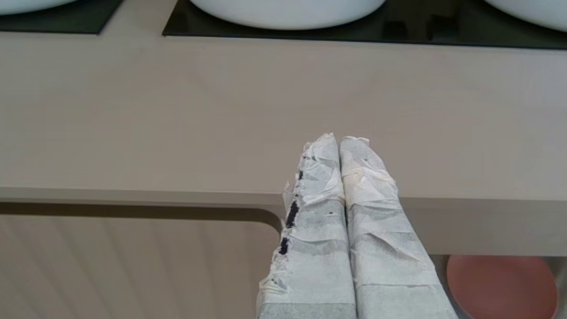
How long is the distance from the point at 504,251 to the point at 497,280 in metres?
0.408

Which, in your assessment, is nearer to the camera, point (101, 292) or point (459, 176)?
point (459, 176)

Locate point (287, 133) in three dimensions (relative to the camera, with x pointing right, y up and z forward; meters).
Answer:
(0.005, 0.025, 0.435)

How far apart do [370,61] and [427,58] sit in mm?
73

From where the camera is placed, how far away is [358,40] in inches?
22.47

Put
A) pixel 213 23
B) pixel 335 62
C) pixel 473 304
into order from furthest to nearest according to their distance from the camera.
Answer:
1. pixel 473 304
2. pixel 213 23
3. pixel 335 62

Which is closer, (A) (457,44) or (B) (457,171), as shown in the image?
(B) (457,171)

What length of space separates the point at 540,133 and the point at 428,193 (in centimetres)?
16.2

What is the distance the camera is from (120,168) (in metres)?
0.401

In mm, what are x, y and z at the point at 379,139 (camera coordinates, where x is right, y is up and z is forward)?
(97, 20, 430)

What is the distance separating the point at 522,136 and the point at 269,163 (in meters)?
0.262

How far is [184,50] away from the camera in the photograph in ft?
1.802

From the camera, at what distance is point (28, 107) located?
467 millimetres

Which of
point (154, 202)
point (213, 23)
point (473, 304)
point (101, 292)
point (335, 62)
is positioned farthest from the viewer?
point (473, 304)

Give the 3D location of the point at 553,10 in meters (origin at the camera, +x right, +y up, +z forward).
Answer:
(0.367, 0.202, 0.574)

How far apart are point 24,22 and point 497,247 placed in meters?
0.643

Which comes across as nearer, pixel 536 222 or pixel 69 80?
pixel 536 222

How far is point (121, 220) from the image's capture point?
39.9cm

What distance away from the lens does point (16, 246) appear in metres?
0.434

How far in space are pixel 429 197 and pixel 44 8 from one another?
57.6 cm

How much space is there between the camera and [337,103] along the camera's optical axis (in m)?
0.472

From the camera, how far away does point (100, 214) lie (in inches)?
15.64

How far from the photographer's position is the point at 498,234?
1.322ft
